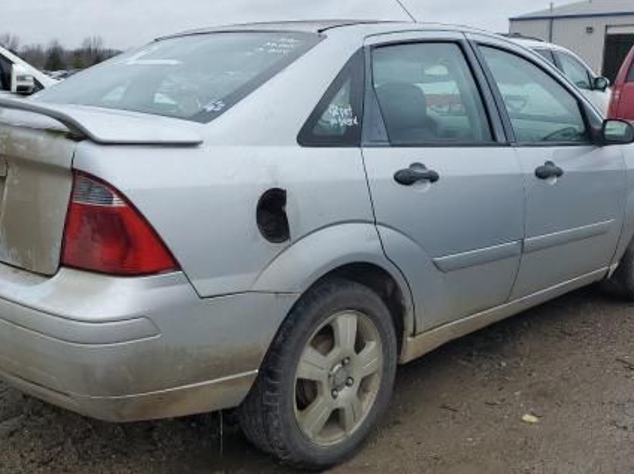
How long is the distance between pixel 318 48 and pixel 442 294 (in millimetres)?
1070

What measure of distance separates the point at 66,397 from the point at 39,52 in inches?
881

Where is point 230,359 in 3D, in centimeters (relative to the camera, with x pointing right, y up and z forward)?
(-26, -37, 234)

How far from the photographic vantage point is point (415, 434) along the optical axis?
3102 millimetres

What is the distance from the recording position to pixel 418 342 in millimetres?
3077

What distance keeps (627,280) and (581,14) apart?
27123mm

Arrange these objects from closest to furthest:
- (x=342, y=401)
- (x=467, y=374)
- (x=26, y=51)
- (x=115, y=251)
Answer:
(x=115, y=251) < (x=342, y=401) < (x=467, y=374) < (x=26, y=51)

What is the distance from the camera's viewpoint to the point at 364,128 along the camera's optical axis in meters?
2.82

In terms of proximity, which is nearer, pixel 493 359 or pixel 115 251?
pixel 115 251

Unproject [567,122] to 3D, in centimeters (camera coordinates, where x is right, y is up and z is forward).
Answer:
(126, 57, 397)

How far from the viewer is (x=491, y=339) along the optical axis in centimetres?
412

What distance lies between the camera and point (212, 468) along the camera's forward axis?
2806mm

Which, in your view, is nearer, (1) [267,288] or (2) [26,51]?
(1) [267,288]

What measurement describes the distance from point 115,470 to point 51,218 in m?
1.05

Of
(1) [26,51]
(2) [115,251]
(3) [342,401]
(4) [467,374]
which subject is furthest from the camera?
(1) [26,51]

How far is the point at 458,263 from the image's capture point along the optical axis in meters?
3.13

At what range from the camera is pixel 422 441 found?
3041 millimetres

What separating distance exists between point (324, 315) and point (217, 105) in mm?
778

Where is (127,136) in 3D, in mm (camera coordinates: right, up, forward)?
(-533, 284, 2167)

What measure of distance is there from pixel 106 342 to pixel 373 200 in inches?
42.6

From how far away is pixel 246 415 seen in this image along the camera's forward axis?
257 centimetres

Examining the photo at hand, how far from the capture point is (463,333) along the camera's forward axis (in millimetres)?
3347

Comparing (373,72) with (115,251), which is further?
(373,72)
